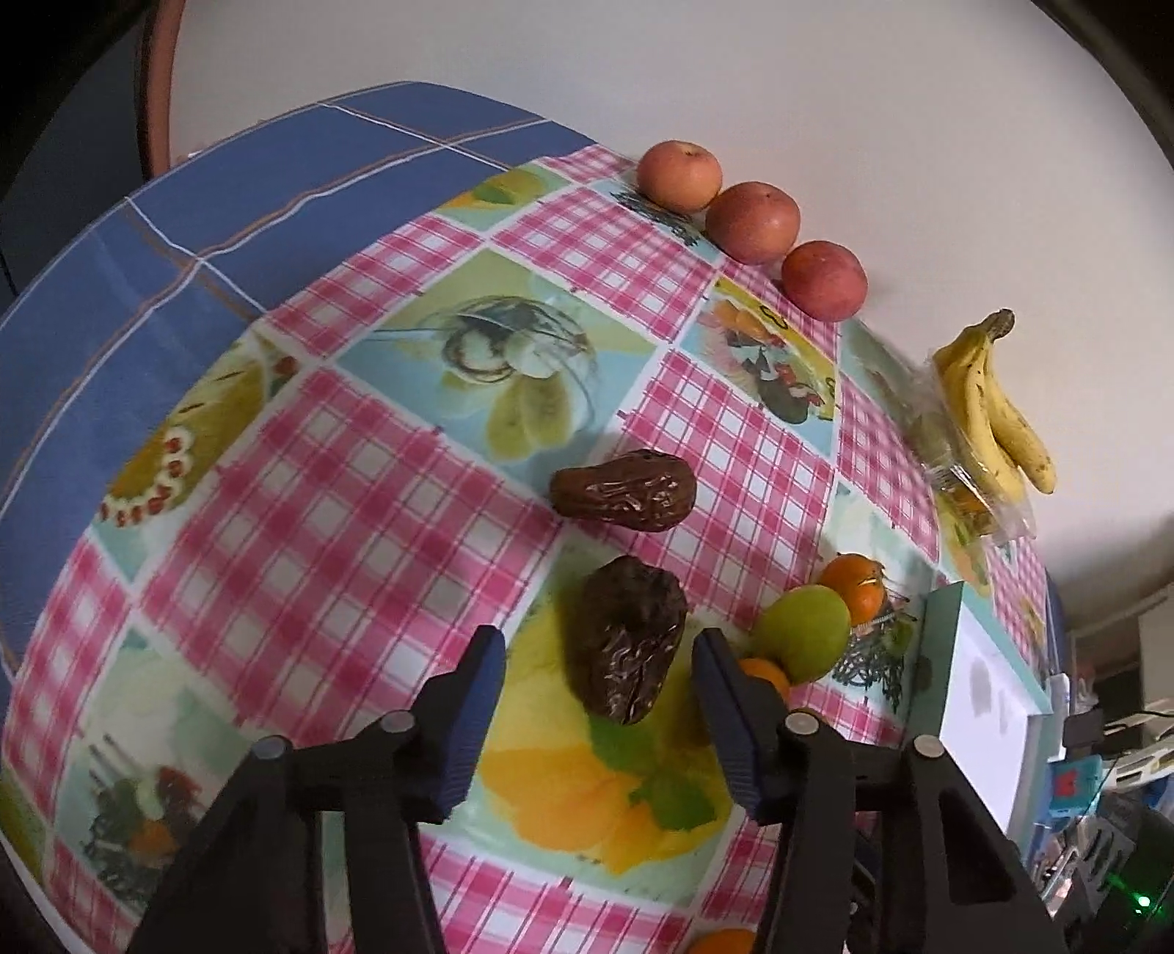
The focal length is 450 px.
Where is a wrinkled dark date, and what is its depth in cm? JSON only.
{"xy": [642, 488], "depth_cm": 15.7}
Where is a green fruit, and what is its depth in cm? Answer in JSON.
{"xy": [805, 630], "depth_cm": 15.5}
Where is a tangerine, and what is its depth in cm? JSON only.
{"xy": [858, 577], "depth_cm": 18.4}
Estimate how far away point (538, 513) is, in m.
0.17
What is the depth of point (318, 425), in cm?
14.6
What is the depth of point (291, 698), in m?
0.11
